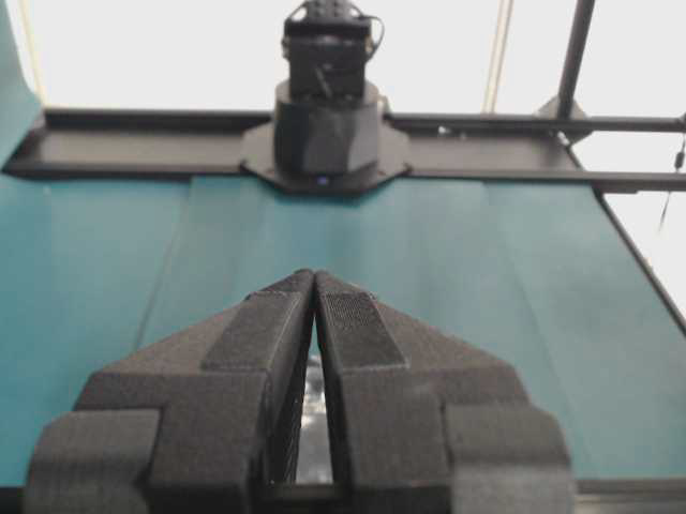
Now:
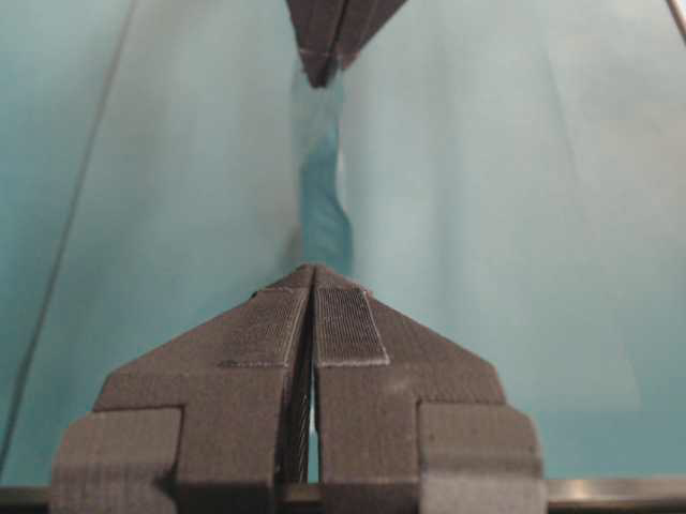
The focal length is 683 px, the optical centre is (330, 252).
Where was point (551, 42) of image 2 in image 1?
[520, 262]
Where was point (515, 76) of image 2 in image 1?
[491, 290]
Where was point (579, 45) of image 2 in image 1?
[544, 263]
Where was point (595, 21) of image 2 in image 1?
[556, 245]
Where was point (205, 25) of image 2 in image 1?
[225, 262]
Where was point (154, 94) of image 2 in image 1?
[182, 317]
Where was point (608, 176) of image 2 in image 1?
[582, 366]
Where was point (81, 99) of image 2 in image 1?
[120, 323]
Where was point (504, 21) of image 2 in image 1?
[478, 249]
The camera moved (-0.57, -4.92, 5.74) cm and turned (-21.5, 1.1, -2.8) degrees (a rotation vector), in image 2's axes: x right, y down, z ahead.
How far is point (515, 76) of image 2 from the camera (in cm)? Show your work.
Same point in image 1: (491, 290)
Lens distortion: small
Corrected for the turn = (491, 290) rotated by (21.5, -1.1, 2.8) degrees = (489, 35)
Shift in y = 35 - 76 = -41 px
Pixels from centre = 35 - 252 = -217 px
Depth = (focal length × move down - pixels from centre × move ahead) / shift = (683 × (-4.92) - (-217) × 5.74) / (-41) = (-3360.36 - (-1245.58)) / (-41) = -2114.78 / (-41) = 51.6 cm
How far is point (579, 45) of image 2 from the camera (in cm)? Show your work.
Same point in image 1: (544, 263)
Lens distortion: small
Corrected for the turn = (544, 263) rotated by (21.5, -1.1, 2.8) degrees = (549, 8)
Shift in y = 8 - 45 = -37 px
Pixels from centre = 8 - 252 = -244 px
Depth = (focal length × move down - pixels from centre × move ahead) / shift = (683 × (-4.92) - (-244) × 5.74) / (-37) = (-3360.36 - (-1400.56)) / (-37) = -1959.8 / (-37) = 53.0 cm
